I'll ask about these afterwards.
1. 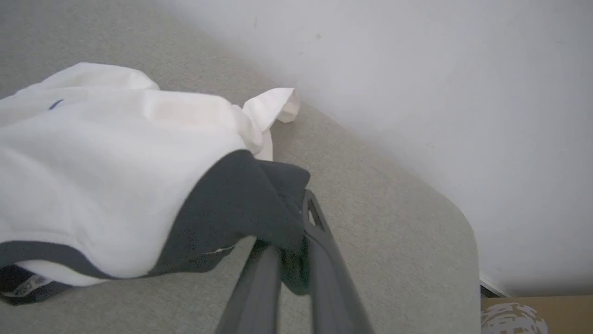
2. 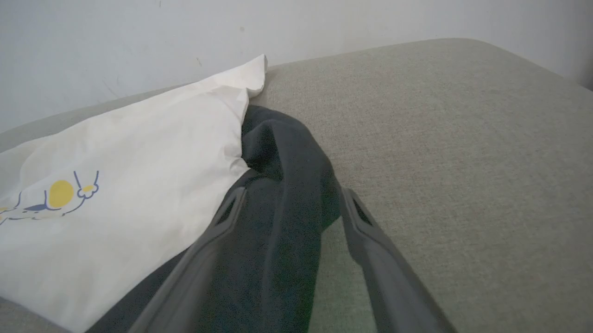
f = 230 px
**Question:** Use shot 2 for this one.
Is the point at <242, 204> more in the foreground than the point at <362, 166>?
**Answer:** Yes

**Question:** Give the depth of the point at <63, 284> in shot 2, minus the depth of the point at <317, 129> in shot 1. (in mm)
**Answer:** -234

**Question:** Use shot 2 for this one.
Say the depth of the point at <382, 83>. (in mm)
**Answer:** 265

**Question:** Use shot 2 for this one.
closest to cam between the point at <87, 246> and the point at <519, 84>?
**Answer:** point at <87, 246>

